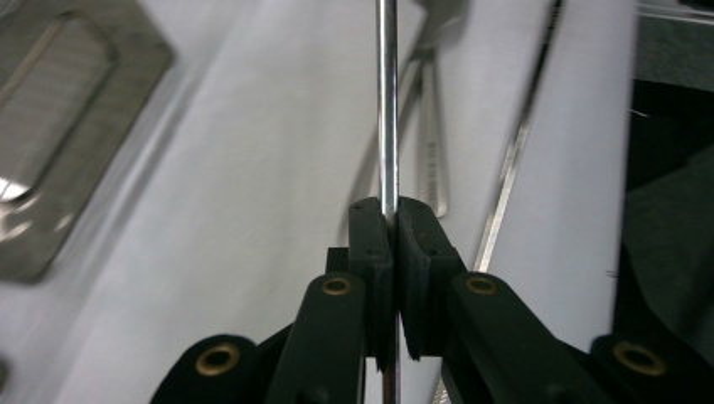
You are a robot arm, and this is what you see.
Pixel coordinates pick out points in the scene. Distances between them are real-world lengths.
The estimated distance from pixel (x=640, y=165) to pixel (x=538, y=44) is 0.100 m.
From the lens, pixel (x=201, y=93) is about 0.207 m away.
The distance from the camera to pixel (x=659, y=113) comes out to 0.253 m.
